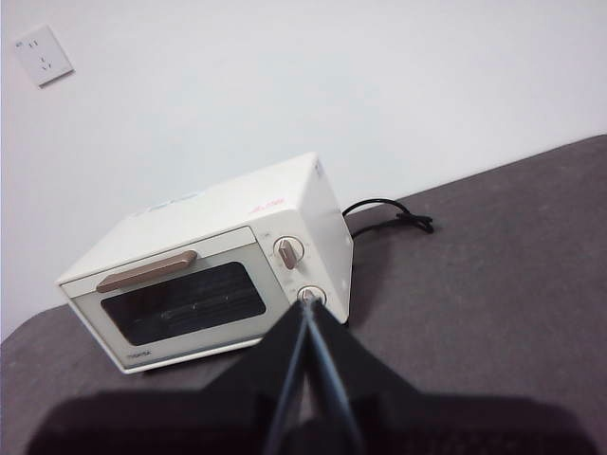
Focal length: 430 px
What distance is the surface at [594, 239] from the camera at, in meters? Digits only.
0.561
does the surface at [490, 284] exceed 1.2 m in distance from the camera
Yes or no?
No
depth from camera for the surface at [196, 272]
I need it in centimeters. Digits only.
54.5
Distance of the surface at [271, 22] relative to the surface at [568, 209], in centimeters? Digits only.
58.4
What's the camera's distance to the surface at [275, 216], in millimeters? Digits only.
493
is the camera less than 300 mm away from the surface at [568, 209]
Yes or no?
No
